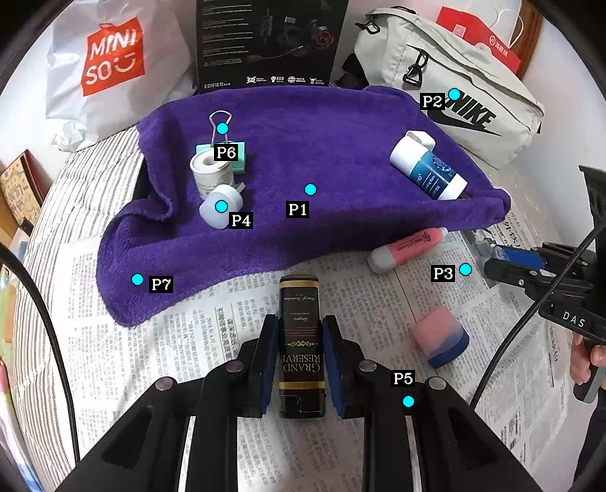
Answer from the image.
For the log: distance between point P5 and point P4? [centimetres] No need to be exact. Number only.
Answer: 14
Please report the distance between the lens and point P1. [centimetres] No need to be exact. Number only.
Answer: 18
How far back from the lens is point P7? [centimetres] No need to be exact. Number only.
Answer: 10
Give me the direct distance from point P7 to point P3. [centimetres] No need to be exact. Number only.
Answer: 24
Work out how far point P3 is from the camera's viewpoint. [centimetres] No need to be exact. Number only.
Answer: 17
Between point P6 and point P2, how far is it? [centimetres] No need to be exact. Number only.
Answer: 33
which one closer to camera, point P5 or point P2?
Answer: point P5
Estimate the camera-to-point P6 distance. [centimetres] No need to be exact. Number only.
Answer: 21
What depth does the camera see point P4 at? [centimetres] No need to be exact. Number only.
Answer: 14
